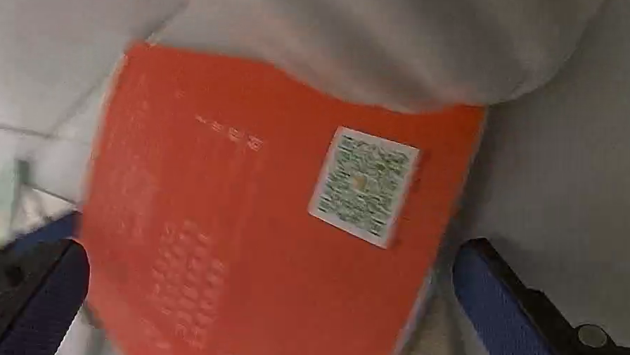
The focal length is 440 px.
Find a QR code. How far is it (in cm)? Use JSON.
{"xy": [366, 173], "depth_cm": 12.5}
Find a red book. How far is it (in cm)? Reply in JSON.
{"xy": [264, 224], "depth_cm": 14.9}
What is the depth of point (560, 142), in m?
0.092
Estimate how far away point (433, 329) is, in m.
0.104
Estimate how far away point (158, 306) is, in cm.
18.4
